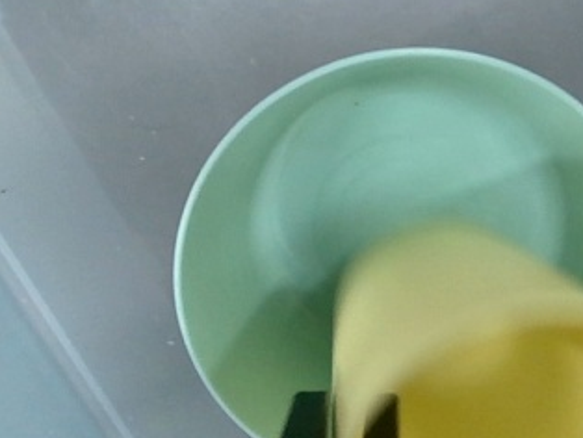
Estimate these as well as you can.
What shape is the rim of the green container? Round
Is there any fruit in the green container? No, no fruit is visible.
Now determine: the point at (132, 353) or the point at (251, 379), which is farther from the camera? the point at (132, 353)
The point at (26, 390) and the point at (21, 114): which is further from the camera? the point at (26, 390)
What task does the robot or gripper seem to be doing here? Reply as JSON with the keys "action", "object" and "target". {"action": "placing into or lifting out of", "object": "yellow cup", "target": "green bowl"}
